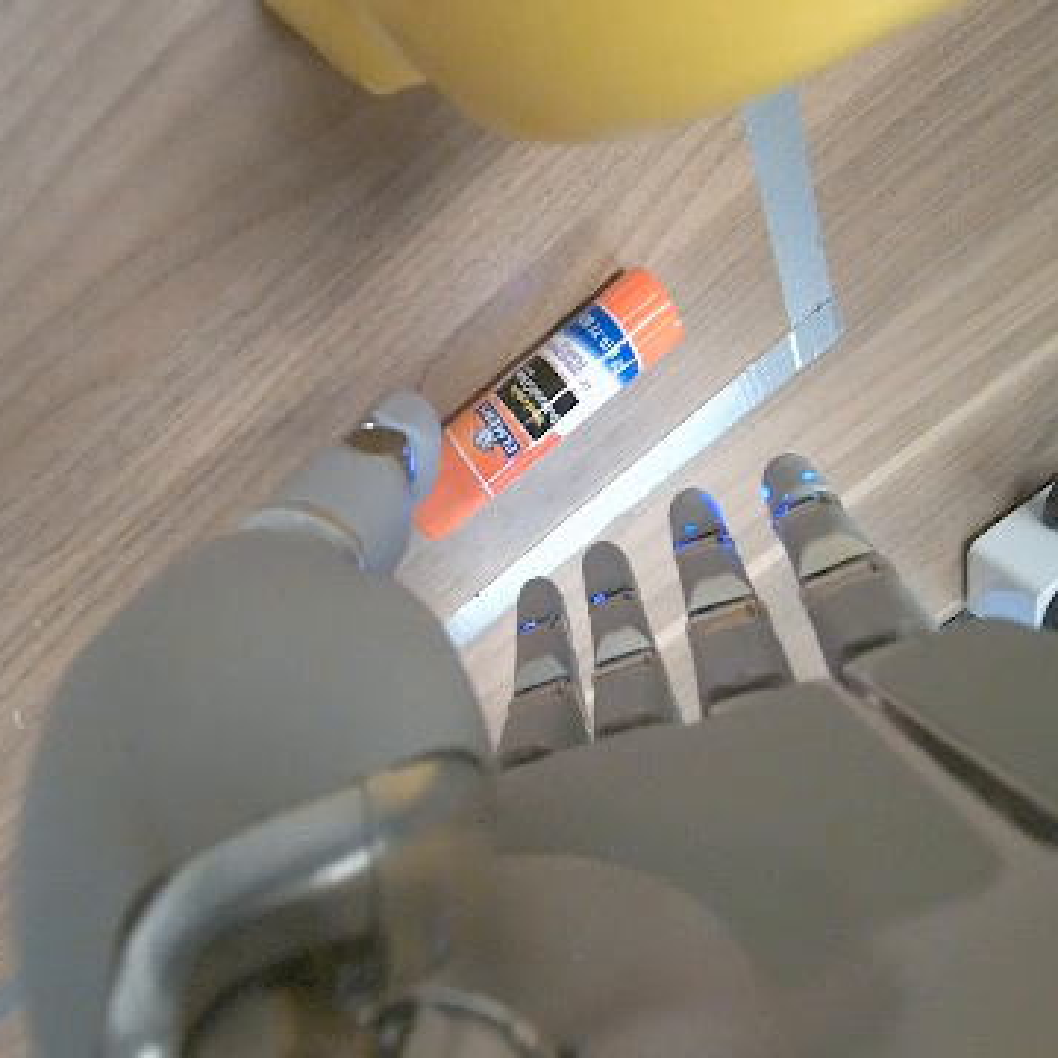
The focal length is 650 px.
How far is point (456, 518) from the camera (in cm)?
22.1
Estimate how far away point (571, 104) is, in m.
0.067
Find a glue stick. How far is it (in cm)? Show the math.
Position in the image: (609, 342)
Opposite edges: (508, 369), (563, 434)
Size in the image = √((563 − 508)² + (434 − 369)²) = 85 px
True size ≈ 2.7 cm
Distance = focal length × true size / size in the image = 650 × 2.7 / 85 = 20.6 cm
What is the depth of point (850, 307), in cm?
25.9
